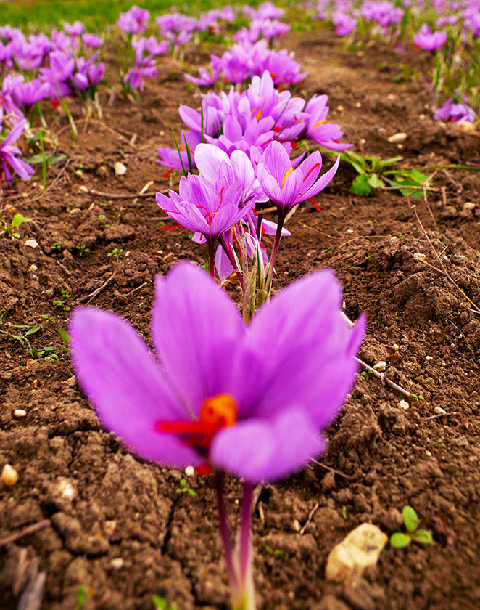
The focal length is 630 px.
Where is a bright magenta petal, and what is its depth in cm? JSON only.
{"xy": [125, 386], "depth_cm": 15.9}
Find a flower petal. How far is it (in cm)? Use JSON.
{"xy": [301, 352], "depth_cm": 16.0}
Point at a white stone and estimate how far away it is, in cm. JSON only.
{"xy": [355, 552], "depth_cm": 19.7}
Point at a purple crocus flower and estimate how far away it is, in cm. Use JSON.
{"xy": [221, 375], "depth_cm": 16.7}
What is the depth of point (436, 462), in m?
0.228
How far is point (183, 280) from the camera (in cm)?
16.2
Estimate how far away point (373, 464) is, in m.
0.230
